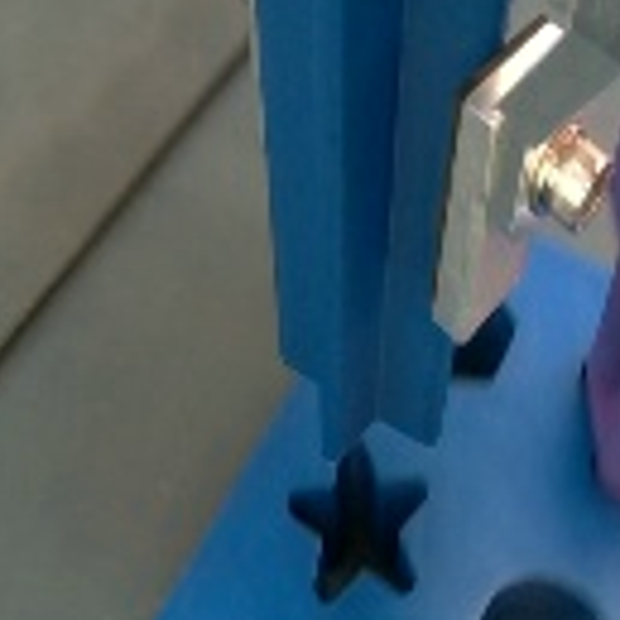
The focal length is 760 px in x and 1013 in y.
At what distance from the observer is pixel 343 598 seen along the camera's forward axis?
230mm

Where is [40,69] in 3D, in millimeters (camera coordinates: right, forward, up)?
(-127, 361, 85)

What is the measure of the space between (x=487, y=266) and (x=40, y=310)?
0.897 ft

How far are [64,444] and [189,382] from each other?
5.6 centimetres

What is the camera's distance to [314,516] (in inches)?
10.13

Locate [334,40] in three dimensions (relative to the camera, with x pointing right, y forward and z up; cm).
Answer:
(0.4, 12.4, 3.3)

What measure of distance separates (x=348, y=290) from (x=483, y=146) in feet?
0.149

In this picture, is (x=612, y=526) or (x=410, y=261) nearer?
(x=410, y=261)

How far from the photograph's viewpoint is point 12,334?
1.139ft

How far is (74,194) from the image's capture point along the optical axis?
1.206ft

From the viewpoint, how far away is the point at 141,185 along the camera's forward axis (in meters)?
0.395

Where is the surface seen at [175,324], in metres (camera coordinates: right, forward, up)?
(-0.062, 0.349, -0.005)

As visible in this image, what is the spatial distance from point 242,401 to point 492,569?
13.2 centimetres

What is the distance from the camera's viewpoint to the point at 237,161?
15.71 inches

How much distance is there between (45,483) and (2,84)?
0.140 m

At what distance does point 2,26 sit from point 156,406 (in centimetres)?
15.1

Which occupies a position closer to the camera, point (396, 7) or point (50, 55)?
point (396, 7)

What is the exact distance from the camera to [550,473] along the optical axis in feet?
0.803

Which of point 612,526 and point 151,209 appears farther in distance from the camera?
point 151,209

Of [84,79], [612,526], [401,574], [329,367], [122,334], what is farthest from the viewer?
[84,79]

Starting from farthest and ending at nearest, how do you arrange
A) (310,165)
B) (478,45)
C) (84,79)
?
(84,79), (310,165), (478,45)

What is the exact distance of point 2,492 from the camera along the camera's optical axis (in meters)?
0.313

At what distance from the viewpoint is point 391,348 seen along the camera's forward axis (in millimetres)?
175
